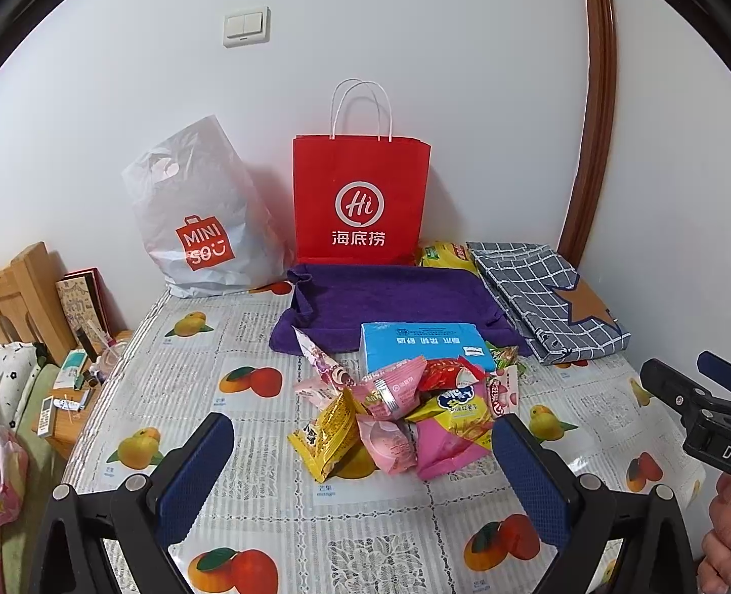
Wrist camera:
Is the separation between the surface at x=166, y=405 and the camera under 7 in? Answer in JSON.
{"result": false}

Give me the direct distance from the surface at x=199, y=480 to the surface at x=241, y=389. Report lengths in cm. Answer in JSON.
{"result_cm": 30.3}

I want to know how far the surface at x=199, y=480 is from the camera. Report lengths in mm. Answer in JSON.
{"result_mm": 71}

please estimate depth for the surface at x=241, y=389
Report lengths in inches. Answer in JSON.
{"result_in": 13.8}

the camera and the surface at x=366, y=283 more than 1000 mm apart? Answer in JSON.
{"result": false}

